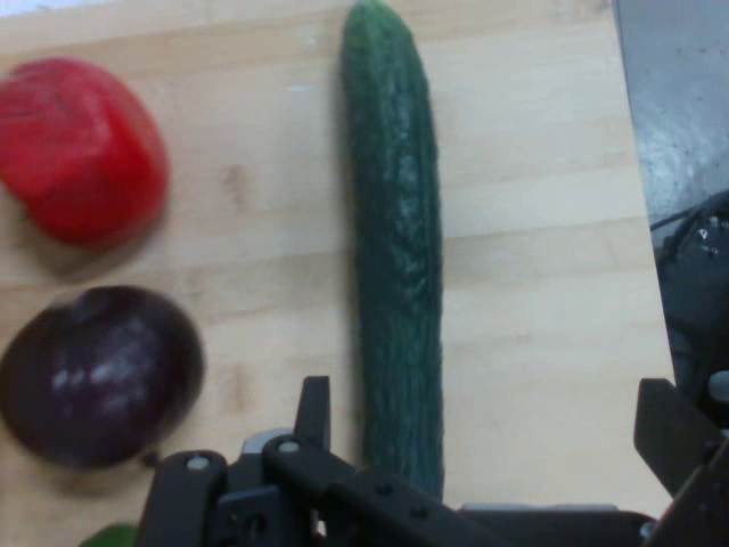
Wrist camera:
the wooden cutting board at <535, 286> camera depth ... 31.8 cm
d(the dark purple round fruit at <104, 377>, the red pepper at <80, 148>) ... 9.0 cm
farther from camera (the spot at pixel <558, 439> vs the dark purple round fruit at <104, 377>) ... the spot at pixel <558, 439>
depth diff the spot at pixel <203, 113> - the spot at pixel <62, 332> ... 7.7 cm
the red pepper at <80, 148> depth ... 27.2 cm
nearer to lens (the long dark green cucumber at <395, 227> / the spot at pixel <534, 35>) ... the long dark green cucumber at <395, 227>
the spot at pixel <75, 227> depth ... 28.7 cm
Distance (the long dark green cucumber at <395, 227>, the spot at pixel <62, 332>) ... 13.6 cm
